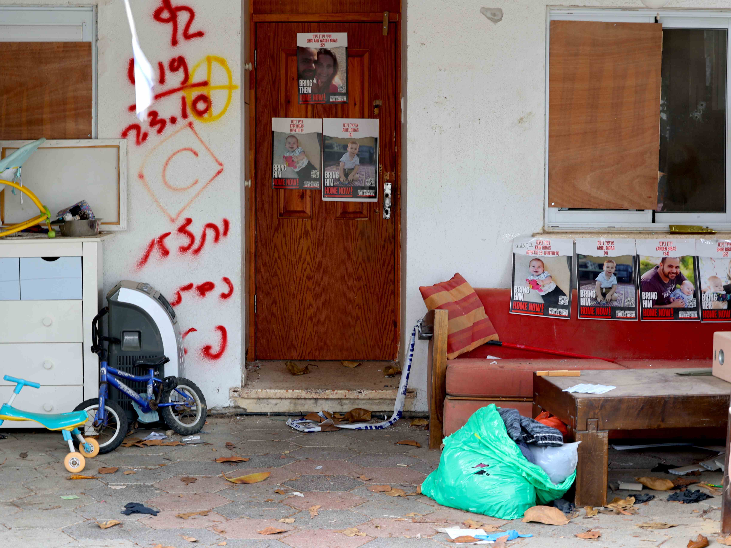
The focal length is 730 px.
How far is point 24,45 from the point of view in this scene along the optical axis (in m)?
4.37

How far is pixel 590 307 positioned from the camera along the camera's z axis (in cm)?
430

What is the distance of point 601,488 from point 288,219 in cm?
295

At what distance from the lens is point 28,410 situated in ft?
13.1

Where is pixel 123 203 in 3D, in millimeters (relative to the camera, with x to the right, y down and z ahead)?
(-1446, -422, 4362)

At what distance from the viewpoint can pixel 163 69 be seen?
4350 mm

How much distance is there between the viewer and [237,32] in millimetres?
4347

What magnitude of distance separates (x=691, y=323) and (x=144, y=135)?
343 cm

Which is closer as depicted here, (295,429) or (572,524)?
(572,524)

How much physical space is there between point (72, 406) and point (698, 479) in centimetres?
322

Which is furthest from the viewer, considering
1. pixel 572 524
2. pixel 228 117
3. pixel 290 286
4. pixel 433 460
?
pixel 290 286

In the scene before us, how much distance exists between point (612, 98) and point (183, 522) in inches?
132

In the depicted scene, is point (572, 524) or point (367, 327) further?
point (367, 327)

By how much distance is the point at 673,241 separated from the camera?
438cm

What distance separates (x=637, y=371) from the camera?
352cm

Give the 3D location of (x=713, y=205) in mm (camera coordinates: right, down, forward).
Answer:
(2163, -425, 4534)

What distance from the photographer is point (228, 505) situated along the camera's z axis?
9.98 ft

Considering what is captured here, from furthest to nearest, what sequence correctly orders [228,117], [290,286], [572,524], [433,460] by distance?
[290,286] > [228,117] > [433,460] > [572,524]

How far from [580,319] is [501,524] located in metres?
1.78

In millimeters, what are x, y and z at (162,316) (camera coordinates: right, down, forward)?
(-1142, 241, 4108)

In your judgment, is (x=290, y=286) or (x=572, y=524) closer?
(x=572, y=524)

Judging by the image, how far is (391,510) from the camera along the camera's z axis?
299cm

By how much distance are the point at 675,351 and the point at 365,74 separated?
2.71 metres
